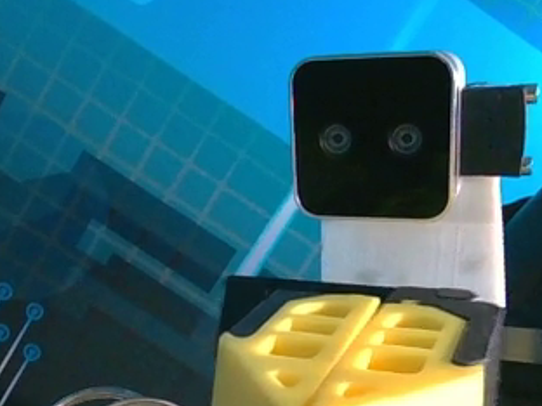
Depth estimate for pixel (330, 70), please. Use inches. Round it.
7 inches
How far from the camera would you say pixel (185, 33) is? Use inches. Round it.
25 inches
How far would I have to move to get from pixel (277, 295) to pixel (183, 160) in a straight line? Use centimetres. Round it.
49 centimetres
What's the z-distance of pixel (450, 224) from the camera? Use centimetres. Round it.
18 centimetres
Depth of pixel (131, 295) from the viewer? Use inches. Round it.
26 inches
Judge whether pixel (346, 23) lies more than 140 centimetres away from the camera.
no
